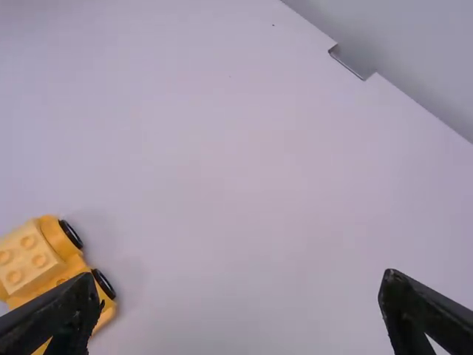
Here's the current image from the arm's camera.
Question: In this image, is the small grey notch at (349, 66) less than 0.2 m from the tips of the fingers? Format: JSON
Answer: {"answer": false}

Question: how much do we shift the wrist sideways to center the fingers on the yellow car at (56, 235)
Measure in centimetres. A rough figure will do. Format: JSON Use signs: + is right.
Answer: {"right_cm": -13}

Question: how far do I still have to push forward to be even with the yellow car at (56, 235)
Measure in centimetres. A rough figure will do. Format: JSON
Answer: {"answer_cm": 10}

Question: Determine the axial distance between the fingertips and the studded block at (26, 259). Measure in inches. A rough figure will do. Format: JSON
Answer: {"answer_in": 3}

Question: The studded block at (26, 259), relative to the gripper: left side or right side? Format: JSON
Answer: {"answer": "left"}

